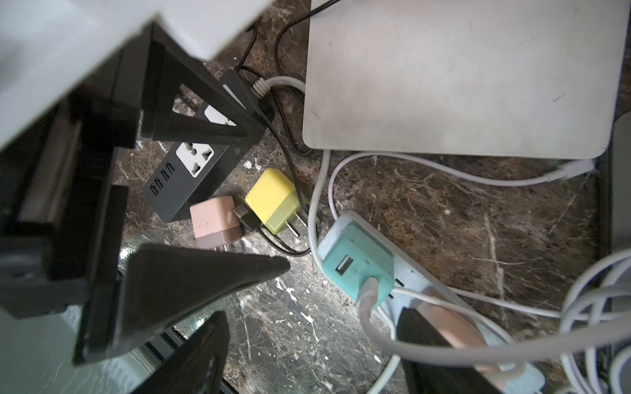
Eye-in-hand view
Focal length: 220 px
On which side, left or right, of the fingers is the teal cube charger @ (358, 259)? right
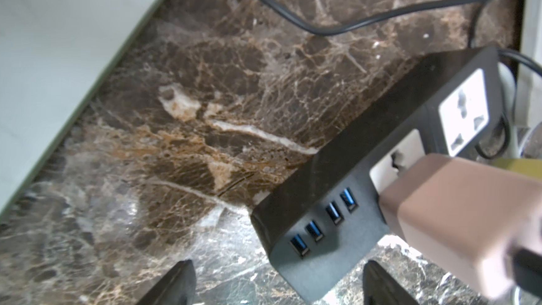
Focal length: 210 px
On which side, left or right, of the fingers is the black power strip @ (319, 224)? right
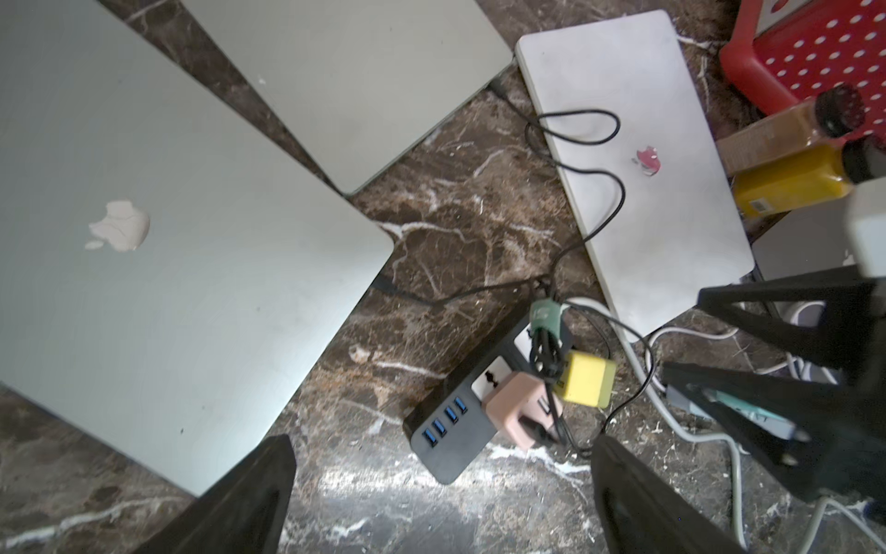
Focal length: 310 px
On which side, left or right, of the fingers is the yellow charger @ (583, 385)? right
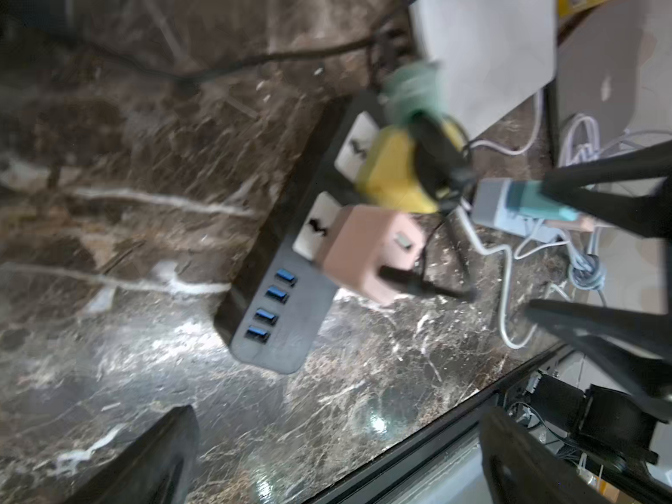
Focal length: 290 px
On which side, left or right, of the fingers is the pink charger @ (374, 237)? right
